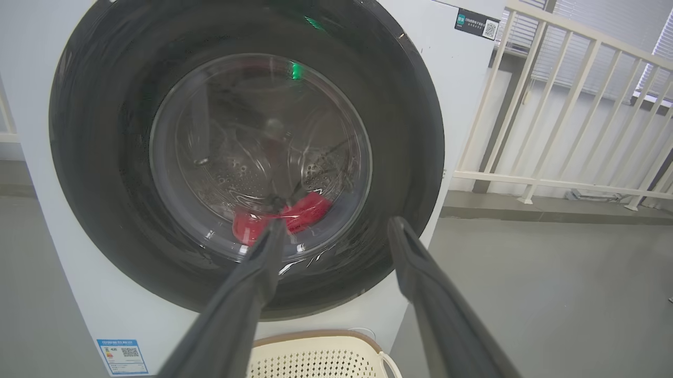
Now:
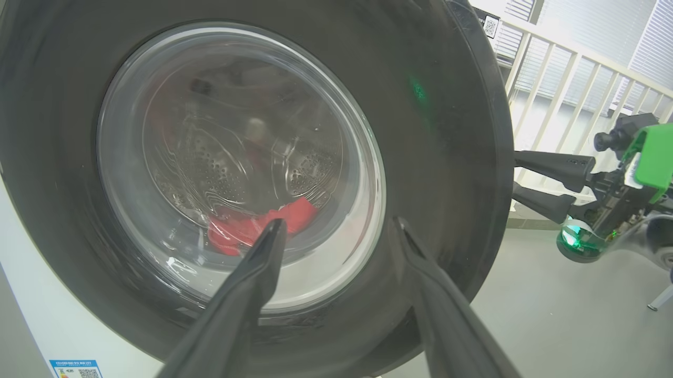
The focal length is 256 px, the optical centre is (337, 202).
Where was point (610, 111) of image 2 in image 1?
[633, 99]
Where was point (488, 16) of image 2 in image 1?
[488, 19]
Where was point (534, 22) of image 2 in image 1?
[550, 10]
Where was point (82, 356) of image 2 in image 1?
[125, 336]
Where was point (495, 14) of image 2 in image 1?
[495, 16]
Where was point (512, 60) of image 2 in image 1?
[527, 49]
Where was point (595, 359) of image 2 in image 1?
[607, 350]
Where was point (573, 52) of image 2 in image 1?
[592, 39]
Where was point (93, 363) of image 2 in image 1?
[134, 342]
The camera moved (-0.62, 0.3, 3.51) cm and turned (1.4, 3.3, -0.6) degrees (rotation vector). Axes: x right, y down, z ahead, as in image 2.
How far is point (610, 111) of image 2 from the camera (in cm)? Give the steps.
Same point in image 1: (633, 99)
Lens distortion: too large to triangulate
Estimated depth ≈ 153.3 cm
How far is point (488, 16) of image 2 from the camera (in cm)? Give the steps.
Same point in image 1: (488, 19)
Lens distortion: too large to triangulate
Estimated depth ≈ 31.0 cm
